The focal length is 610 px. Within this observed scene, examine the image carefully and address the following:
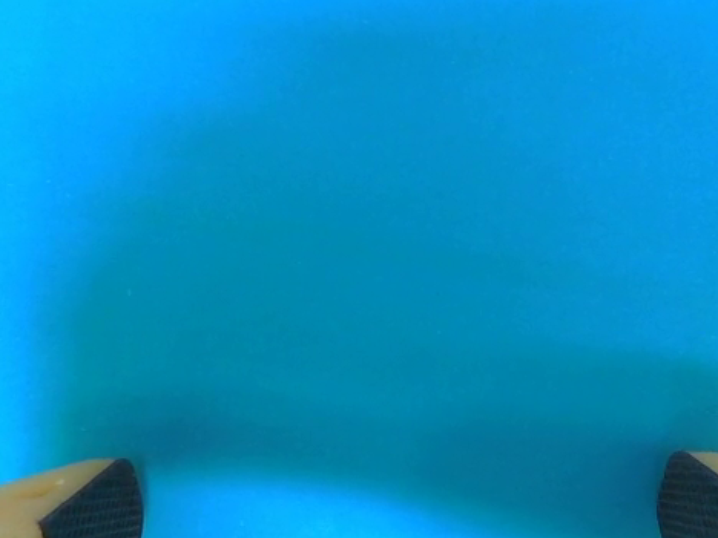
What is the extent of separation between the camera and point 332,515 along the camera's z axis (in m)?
0.098

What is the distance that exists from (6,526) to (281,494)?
0.040 m

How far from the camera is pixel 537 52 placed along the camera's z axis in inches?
3.30

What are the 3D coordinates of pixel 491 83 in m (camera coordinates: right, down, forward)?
(0.019, -0.026, 0.085)

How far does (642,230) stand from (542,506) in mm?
46

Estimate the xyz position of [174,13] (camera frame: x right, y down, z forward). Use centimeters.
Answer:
(-2.6, -3.7, 8.7)

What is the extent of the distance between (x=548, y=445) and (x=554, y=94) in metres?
0.053

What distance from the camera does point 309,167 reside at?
0.089m

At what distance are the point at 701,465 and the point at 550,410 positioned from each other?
22mm

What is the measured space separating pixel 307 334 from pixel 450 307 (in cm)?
2.2

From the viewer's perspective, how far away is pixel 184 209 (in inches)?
3.61

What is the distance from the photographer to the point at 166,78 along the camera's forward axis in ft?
0.290

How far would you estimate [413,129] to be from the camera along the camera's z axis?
0.087 metres

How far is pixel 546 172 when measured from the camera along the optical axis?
0.284ft

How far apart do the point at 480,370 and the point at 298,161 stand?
4.2 centimetres

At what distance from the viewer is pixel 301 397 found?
9.5 centimetres

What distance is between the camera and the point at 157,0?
0.284 feet

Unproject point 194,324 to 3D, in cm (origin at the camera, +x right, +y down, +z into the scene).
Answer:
(-2.5, 0.9, 9.5)
